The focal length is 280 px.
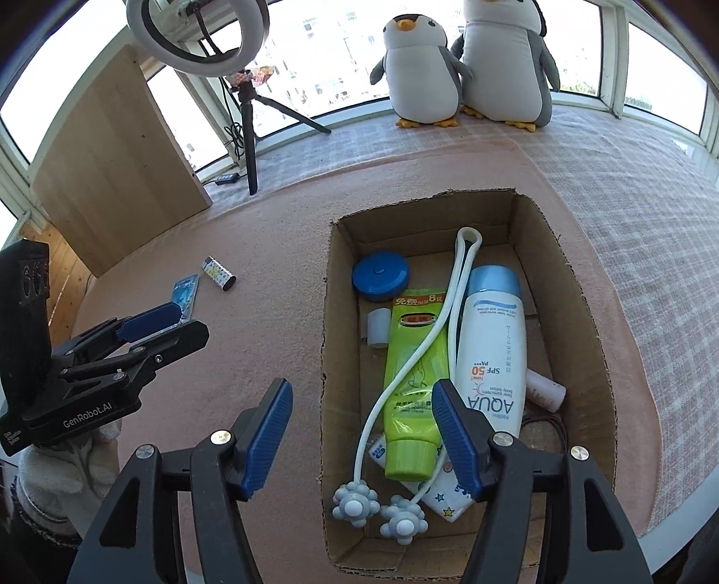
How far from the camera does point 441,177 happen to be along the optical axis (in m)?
0.309

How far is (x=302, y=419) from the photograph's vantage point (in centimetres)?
21.8

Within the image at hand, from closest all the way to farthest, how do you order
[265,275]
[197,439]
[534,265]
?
[534,265]
[197,439]
[265,275]

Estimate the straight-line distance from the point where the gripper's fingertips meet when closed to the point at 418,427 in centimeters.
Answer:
4.2

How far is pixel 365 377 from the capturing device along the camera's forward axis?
218 mm

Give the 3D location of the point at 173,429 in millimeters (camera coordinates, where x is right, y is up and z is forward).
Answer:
(-217, -136, 246)

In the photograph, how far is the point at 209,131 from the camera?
43.4 centimetres

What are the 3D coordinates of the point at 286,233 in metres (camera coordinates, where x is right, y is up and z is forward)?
(-0.095, 0.099, 0.332)

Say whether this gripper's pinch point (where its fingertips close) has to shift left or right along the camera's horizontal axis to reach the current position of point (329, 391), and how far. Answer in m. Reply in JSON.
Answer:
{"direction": "left", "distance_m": 0.020}

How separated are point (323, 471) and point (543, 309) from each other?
0.197 meters

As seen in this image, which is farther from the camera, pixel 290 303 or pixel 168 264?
pixel 168 264

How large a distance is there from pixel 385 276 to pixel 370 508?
0.176 metres

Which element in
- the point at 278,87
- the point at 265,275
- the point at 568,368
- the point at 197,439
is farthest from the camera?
the point at 278,87

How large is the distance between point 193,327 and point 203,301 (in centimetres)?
19.9

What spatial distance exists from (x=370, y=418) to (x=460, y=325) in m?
0.089

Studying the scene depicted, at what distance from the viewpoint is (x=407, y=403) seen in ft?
0.513

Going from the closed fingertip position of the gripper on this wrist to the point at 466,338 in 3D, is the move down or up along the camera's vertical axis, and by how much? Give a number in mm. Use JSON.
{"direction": "up", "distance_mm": 19}

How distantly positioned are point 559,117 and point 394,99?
33.7cm

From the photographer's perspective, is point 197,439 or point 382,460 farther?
point 197,439

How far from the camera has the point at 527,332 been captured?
0.195m

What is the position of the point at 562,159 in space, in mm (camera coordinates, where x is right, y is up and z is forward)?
(296, 223, 280)

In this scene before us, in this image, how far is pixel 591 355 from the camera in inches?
5.01

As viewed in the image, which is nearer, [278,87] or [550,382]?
[550,382]

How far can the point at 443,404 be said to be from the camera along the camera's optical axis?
9.9cm

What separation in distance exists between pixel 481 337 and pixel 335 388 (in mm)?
99

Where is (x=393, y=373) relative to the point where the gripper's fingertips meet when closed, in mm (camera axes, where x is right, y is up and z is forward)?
(20, -4, 50)

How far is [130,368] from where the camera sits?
0.352 ft
